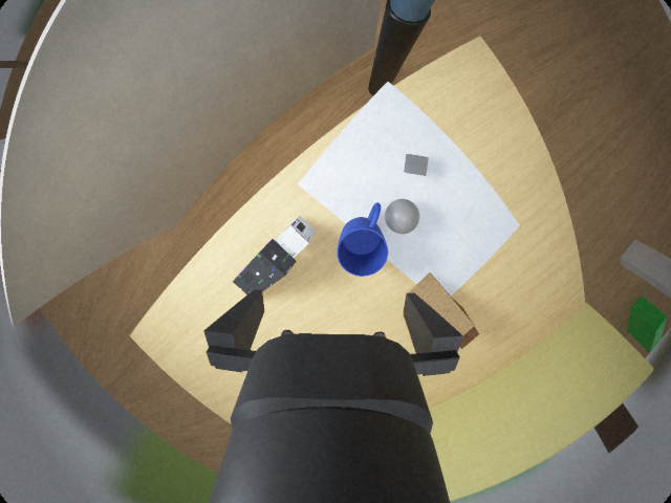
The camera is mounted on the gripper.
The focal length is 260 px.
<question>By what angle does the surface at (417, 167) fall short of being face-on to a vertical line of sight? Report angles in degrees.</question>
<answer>0</answer>
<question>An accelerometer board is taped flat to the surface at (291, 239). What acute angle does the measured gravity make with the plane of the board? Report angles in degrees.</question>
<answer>90</answer>
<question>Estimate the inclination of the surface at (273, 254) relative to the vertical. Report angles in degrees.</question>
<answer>30</answer>
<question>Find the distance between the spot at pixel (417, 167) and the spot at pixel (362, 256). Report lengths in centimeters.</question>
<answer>21.1</answer>
